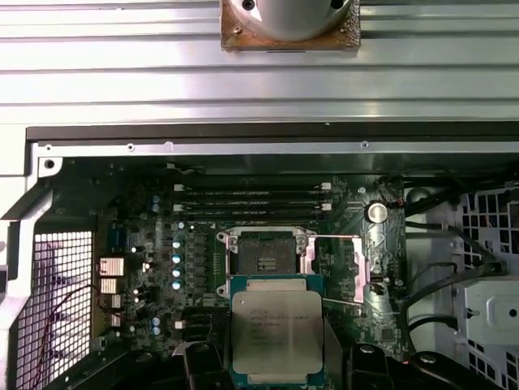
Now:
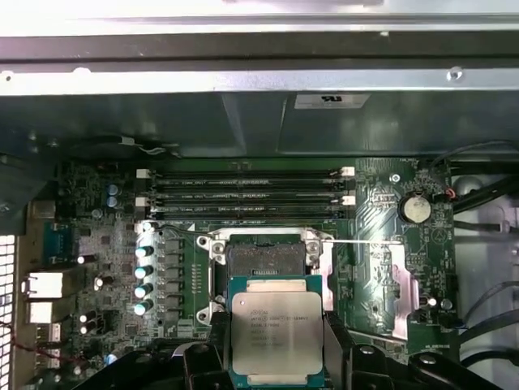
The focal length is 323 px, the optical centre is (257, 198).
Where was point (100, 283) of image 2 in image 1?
[147, 266]
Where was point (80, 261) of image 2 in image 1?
[133, 250]
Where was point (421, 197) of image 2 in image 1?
[380, 204]
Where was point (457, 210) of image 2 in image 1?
[410, 213]
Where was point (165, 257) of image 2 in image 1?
[193, 248]
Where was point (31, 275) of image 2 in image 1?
[101, 259]
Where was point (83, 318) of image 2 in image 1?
[135, 291]
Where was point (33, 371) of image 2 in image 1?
[102, 328]
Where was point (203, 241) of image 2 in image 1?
[221, 236]
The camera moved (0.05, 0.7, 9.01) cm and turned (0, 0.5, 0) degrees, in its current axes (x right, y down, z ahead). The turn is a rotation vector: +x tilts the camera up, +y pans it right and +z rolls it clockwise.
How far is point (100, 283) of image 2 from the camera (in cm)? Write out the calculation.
Match in image 1: (147, 266)
Lens distortion: small
Corrected for the turn = (147, 266) rotated by (0, -0.5, 0) degrees = (144, 266)
Disparity in x = 144 − 100 = 44 px
Pixels from centre = 144 − 257 = -113 px
Depth = (focal length × move right − pixels from centre × move ahead) ÷ disparity = (323 × 0.05 − (-113) × 9.01) ÷ 44 = (16.15 − (-1018.13)) ÷ 44 = 1034.28 ÷ 44 = 23.5 cm
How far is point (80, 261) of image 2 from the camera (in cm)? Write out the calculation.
Match in image 1: (133, 250)
Lens distortion: small
Corrected for the turn = (133, 250) rotated by (0, -0.5, 0) degrees = (130, 250)
Disparity in x = 130 − 80 = 50 px
Pixels from centre = 130 − 257 = -127 px
Depth = (focal length × move right − pixels from centre × move ahead) ÷ disparity = (323 × 0.05 − (-127) × 9.01) ÷ 50 = (16.15 − (-1144.27)) ÷ 50 = 1160.42 ÷ 50 = 23.2 cm
